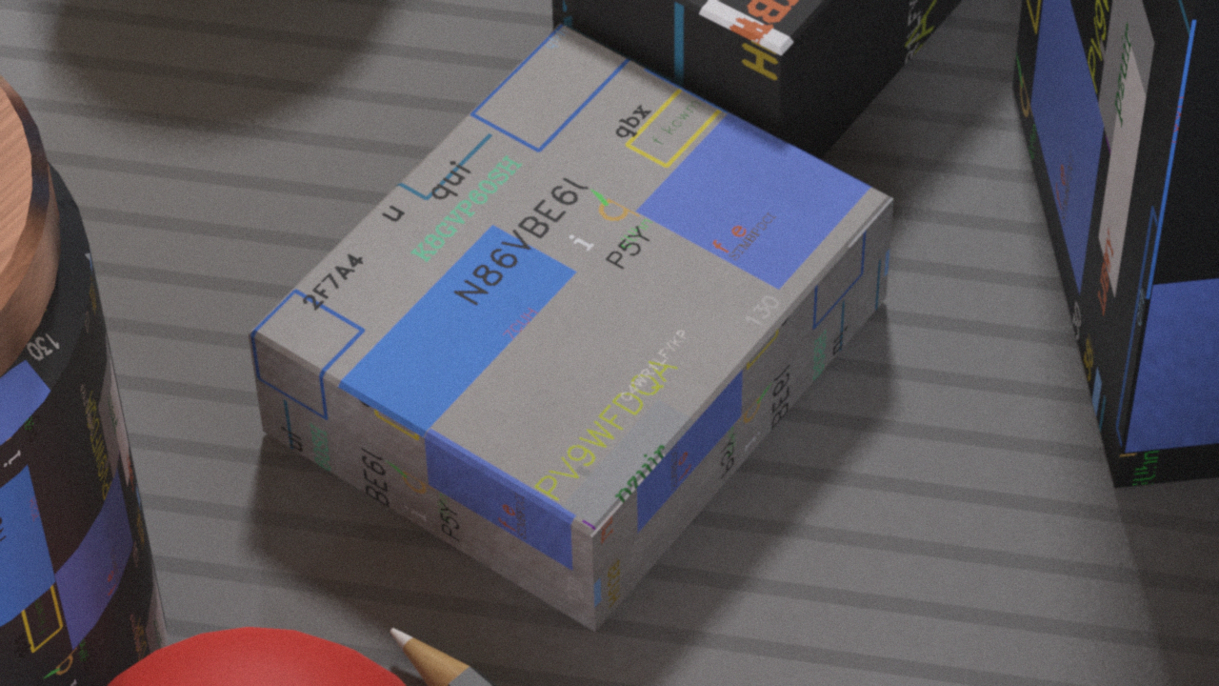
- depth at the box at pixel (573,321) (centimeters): 56.9
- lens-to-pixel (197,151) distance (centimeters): 63.0
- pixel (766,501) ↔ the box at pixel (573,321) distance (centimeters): 4.5
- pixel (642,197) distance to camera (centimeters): 58.5
